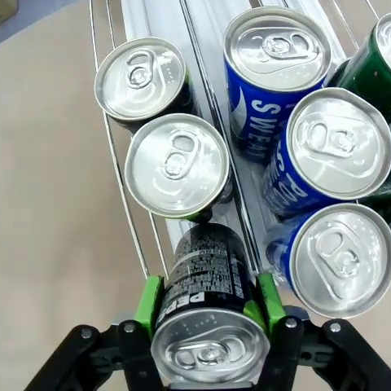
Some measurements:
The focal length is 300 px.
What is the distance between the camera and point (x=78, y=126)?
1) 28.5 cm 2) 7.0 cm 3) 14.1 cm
1

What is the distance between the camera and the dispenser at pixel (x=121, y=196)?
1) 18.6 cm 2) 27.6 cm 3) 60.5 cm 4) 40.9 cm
2

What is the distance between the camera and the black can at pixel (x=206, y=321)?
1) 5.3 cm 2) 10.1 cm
2

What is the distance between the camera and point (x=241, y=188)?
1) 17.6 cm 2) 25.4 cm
2

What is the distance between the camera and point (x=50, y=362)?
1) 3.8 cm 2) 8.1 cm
2

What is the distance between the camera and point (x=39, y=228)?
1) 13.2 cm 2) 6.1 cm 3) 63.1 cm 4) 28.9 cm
4

